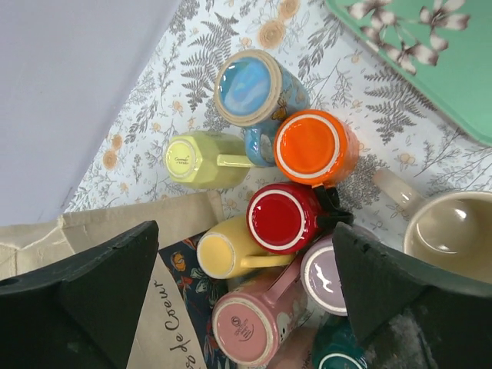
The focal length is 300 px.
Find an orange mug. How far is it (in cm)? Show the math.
Location: (315, 145)
Edges: (306, 184), (326, 112)
Apparent size = sqrt((326 - 306)^2 + (184 - 112)^2) = 75 px
Physical size: about 7.9 cm
Depth = focal length * physical size / apparent size = 300 * 7.9 / 75 = 31.6 cm
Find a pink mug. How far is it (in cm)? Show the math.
Location: (257, 315)
Edges: (246, 282), (285, 340)
Apparent size = sqrt((285 - 246)^2 + (340 - 282)^2) = 70 px
Physical size: about 7.7 cm
Depth = focal length * physical size / apparent size = 300 * 7.7 / 70 = 33.0 cm
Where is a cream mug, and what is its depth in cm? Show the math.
Location: (227, 251)
Edges: (236, 217), (249, 271)
Apparent size = sqrt((249 - 236)^2 + (271 - 217)^2) = 56 px
Physical size: about 7.3 cm
Depth = focal length * physical size / apparent size = 300 * 7.3 / 56 = 39.1 cm
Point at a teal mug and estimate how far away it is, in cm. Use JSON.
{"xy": [337, 350], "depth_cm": 29.2}
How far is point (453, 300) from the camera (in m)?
0.060
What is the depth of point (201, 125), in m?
0.491
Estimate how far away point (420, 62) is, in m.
0.342
